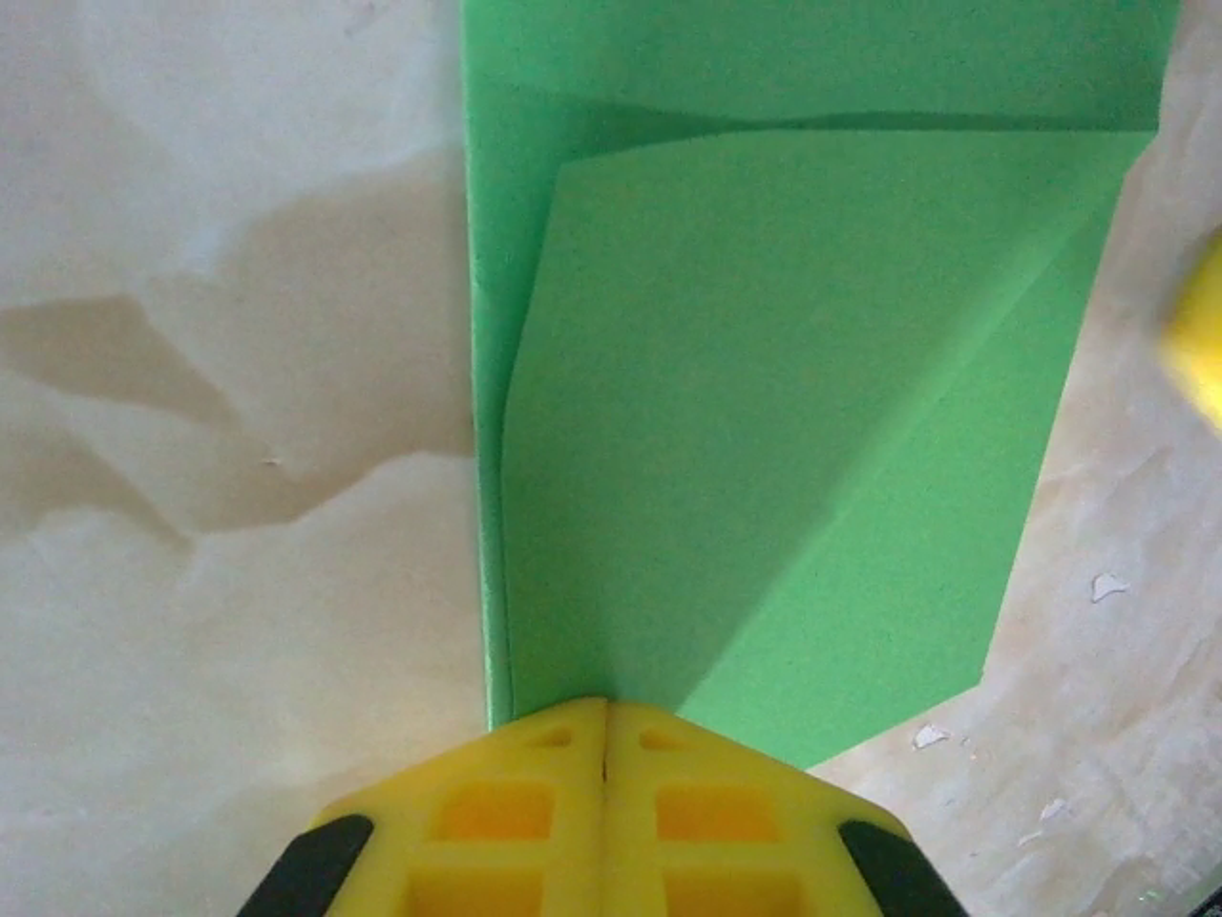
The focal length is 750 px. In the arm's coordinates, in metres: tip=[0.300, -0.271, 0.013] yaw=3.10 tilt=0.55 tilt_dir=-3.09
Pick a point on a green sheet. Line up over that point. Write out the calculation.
Green sheet: at (569, 81)
Spot straight below the gripper: (600, 734)
Gap right in the image ≈ -0.004 m
Gap up in the image ≈ 0.074 m
Image right, in the arm's axes = (cos(yaw), sin(yaw)) = (cos(3.10), sin(3.10)) = (-0.999, 0.042)
Image up, in the arm's axes = (-sin(yaw), cos(yaw)) = (-0.042, -0.999)
Move = gap right · image right + gap up · image up = -0.004 · (-0.999, 0.042) + 0.074 · (-0.042, -0.999) = (0.001, -0.074) m
New position = tip + move = (0.300, -0.271) + (0.001, -0.074) = (0.301, -0.345) m
Distance to move = √(0.001² + (-0.074)²) = 0.074 m
Lined up before moving (within 0.02 m)? 0.074 ≥ 0.02, so no
